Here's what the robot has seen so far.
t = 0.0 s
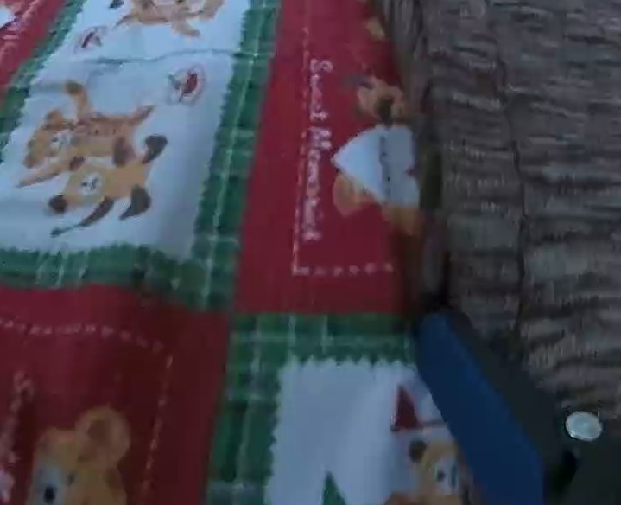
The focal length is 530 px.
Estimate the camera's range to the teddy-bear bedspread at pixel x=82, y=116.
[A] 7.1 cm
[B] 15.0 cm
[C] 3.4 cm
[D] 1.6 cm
B
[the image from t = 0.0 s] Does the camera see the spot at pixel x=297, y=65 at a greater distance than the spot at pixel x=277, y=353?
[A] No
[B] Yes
B
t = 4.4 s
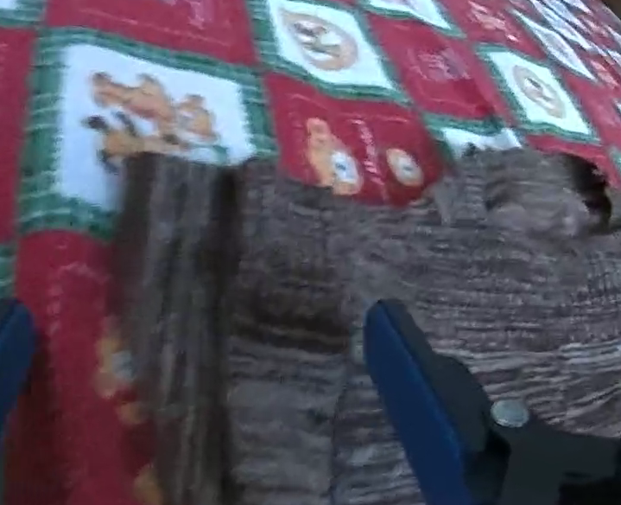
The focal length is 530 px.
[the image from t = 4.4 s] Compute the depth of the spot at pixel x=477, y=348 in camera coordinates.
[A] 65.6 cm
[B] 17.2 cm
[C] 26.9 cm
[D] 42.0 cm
B
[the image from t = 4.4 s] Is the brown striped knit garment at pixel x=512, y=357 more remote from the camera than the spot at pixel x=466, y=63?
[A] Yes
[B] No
B
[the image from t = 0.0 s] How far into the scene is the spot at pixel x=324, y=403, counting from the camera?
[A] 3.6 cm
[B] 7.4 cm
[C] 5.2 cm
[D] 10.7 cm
D
